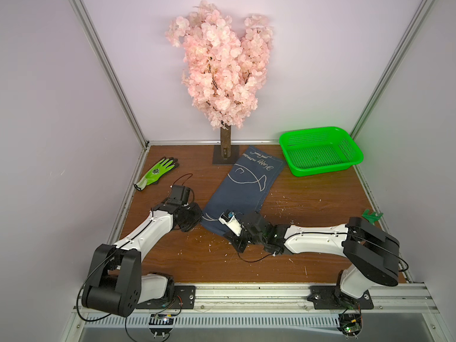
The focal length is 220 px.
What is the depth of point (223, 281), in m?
0.78
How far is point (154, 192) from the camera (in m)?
1.04
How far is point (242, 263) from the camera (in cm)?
82.2
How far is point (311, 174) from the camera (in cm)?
107.4
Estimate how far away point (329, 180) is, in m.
1.08
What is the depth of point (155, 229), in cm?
54.5
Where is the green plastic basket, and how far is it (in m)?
(318, 151), 1.190 m
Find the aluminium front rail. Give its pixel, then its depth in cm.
(288, 299), 76.0 cm
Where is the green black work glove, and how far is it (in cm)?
(167, 164), 111.5 cm
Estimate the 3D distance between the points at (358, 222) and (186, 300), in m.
0.62
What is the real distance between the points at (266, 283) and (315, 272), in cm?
19.2
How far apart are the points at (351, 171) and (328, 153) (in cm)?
14.8
